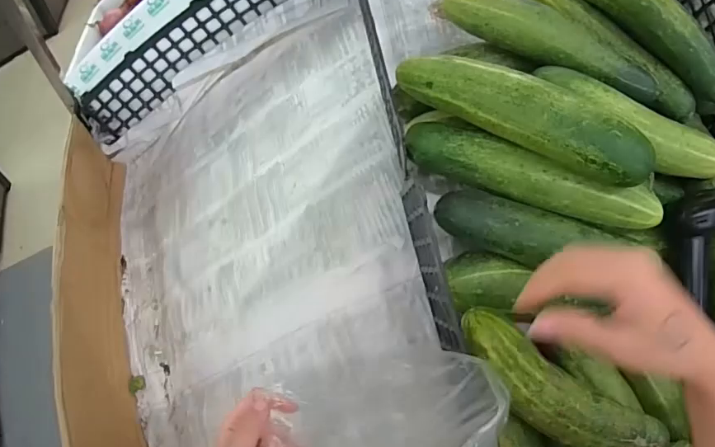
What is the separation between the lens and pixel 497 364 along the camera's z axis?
1.258 ft

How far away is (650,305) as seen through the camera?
0.233m

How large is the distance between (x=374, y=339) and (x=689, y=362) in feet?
1.020

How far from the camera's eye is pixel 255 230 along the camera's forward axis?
59.8 cm

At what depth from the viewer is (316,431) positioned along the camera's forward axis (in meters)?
0.448

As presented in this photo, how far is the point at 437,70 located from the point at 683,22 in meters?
0.258

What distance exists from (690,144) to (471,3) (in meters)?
0.249

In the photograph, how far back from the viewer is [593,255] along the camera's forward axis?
0.256 meters

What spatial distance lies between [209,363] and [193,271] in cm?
12.6

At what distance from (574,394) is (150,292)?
1.857 ft

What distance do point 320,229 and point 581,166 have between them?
276mm

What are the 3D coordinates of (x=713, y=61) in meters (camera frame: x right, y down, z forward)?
(0.340, -0.175, 0.397)

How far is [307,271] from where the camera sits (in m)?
0.530

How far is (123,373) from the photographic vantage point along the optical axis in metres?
0.612

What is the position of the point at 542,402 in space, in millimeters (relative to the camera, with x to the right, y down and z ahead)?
(150, 148, 381)

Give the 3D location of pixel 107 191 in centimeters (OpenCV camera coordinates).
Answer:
(-41.0, -6.0, 75.6)

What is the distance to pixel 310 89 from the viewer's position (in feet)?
2.039

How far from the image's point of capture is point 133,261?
71.2 cm
